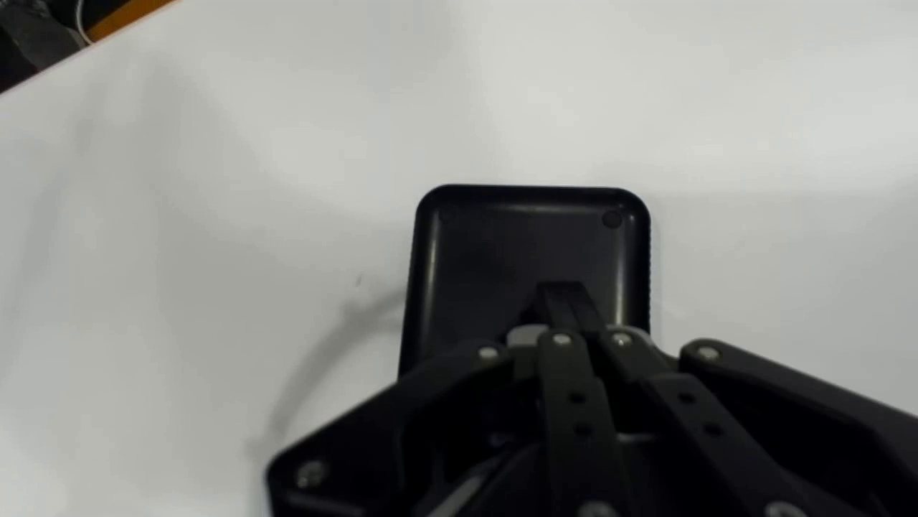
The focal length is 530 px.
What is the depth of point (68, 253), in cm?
22.9
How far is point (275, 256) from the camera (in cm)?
21.3
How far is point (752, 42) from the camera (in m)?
0.196
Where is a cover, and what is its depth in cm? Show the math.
Pixel: (495, 251)
Endpoints: (408, 282), (650, 284)
Size in pixels = sqrt((650 - 408)^2 + (284 - 282)^2) = 242 px
True size ≈ 8.4 cm
Depth = focal length * true size / size in pixels = 530 * 8.4 / 242 = 18.4 cm
